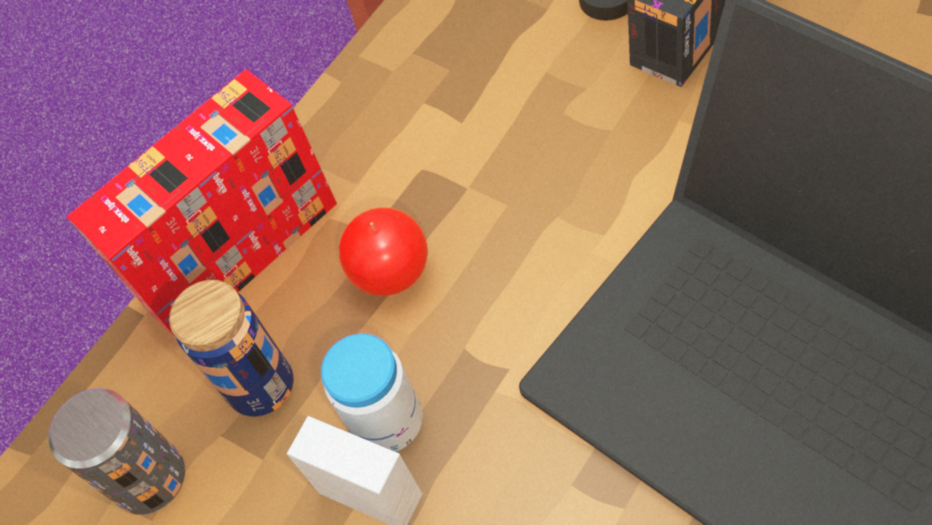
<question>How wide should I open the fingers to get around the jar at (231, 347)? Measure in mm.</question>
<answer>60 mm</answer>
